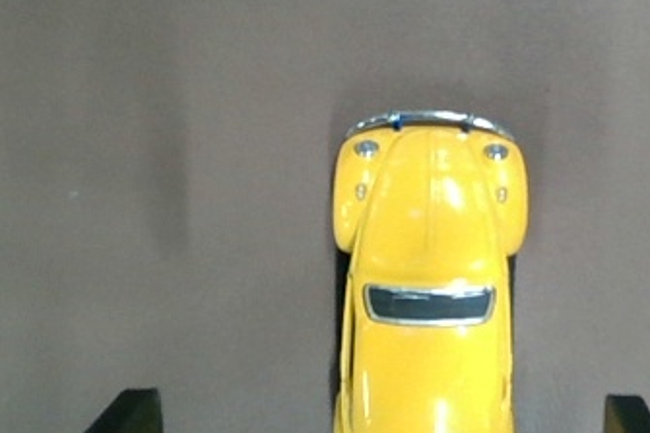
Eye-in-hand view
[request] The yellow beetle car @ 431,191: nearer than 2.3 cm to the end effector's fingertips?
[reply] nope
